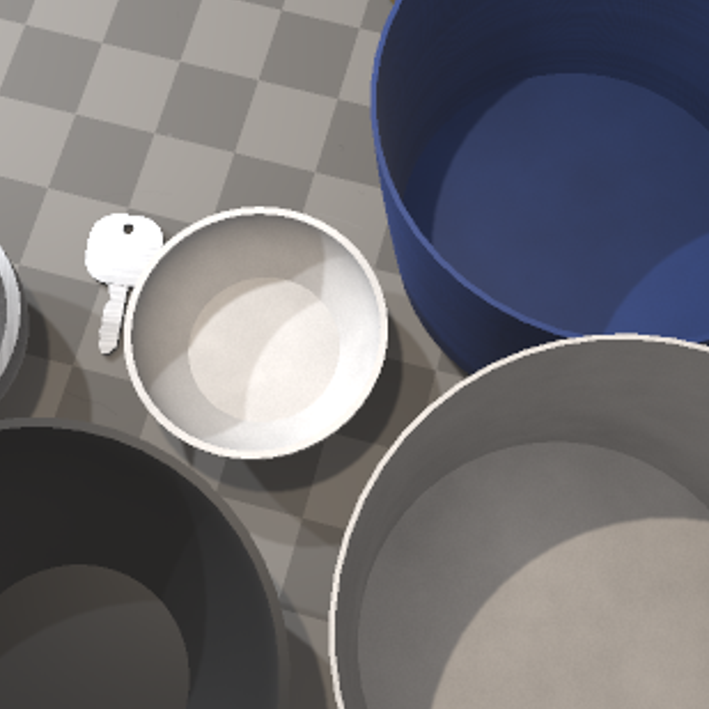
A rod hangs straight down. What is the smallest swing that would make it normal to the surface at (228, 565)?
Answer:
59°.
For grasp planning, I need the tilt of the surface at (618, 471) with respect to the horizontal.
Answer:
0°.
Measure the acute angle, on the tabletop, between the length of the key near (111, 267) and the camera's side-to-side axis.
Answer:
83°.
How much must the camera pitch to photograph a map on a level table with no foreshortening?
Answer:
17°.
